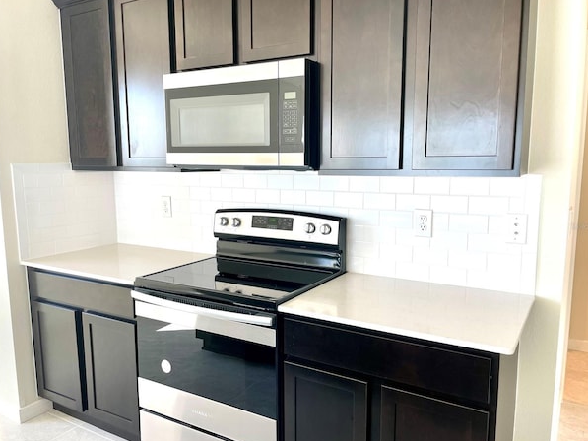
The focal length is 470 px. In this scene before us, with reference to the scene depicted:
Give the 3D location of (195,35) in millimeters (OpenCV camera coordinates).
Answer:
(-441, -827, 2128)

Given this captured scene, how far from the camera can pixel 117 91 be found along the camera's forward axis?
2461 mm

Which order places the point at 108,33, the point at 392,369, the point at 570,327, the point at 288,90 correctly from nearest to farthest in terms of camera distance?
the point at 392,369, the point at 288,90, the point at 108,33, the point at 570,327

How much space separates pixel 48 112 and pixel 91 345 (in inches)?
51.2

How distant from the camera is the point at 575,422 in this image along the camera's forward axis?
2647 millimetres

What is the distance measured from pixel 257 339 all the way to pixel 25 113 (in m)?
1.81

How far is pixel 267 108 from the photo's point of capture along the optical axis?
191 centimetres

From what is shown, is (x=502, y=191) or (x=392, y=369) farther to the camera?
(x=502, y=191)

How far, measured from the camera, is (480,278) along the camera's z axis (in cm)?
194

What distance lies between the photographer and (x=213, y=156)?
6.83 ft

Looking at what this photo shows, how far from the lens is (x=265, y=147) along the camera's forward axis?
194 centimetres

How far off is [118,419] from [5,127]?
160 cm

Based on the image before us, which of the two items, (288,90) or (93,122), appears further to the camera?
(93,122)

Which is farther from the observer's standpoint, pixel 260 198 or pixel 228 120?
pixel 260 198

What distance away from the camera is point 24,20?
248 cm

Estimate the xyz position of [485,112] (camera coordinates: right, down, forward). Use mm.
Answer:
(638, -360, 1587)

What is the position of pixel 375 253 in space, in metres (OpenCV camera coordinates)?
(0.37, 0.15, 2.16)

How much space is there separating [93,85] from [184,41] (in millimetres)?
705

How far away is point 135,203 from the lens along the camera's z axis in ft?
9.63

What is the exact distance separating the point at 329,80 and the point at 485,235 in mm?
880

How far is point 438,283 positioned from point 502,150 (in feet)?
2.20

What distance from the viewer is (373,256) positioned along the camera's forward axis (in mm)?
2165

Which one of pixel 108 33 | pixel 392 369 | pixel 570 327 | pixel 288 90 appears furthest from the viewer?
pixel 570 327
